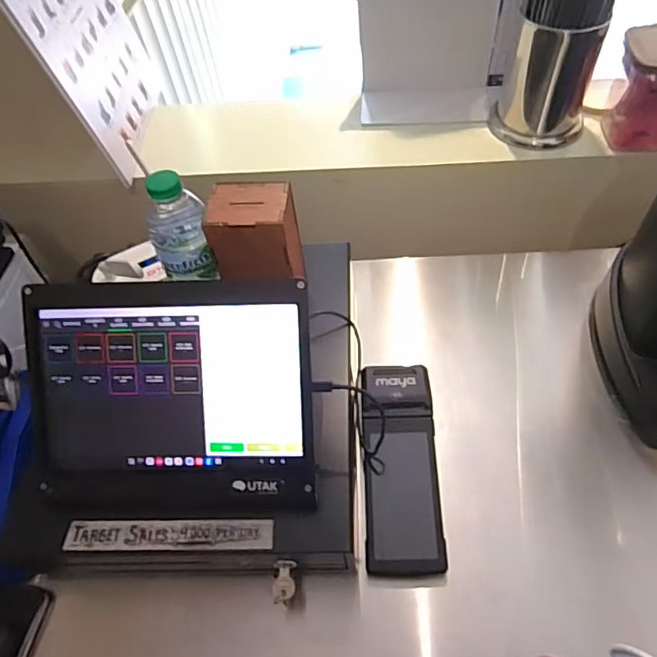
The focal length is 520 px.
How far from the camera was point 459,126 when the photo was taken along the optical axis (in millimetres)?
807

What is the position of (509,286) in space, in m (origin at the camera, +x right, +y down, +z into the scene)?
(0.374, -0.090, 1.061)

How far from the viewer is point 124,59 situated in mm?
839

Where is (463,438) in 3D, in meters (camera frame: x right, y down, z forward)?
(0.363, 0.287, 1.407)

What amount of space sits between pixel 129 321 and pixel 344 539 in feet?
0.908

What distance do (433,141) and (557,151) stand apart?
18.7cm

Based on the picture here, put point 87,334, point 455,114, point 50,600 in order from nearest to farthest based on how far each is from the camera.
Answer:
point 87,334, point 50,600, point 455,114

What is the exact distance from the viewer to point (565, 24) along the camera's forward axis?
0.634 m

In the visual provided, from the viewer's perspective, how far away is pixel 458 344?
1.440 meters

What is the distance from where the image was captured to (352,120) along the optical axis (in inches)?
33.25

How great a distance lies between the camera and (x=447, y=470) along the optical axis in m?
1.426

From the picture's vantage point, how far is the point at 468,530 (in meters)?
1.392

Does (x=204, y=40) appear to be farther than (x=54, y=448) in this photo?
Yes

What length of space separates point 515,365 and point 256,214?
1.001 meters

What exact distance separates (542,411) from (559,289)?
27.0 centimetres

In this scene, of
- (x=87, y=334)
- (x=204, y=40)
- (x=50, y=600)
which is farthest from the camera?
(x=204, y=40)

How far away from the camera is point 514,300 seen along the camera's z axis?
1.094m

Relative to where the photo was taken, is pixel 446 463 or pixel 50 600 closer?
pixel 50 600

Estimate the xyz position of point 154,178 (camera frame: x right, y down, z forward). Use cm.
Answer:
(-15.9, -14.0, 47.4)

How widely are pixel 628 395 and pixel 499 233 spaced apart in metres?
0.351

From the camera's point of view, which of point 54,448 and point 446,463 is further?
point 446,463

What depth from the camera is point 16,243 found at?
0.691m

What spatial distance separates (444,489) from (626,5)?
1.663m
